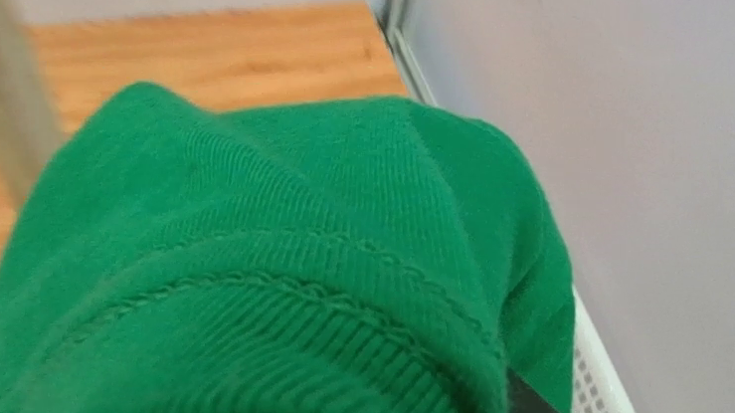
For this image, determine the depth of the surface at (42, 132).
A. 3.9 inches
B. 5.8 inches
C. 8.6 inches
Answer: C
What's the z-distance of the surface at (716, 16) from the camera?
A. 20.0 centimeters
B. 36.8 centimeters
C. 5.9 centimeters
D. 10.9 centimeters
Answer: B
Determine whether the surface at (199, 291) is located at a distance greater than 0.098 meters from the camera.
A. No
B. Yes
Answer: A
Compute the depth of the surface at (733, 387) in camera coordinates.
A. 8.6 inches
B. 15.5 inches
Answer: B
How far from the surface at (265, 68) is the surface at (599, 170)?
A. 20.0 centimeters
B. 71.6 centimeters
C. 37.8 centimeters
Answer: C
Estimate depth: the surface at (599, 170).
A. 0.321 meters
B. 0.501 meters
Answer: B
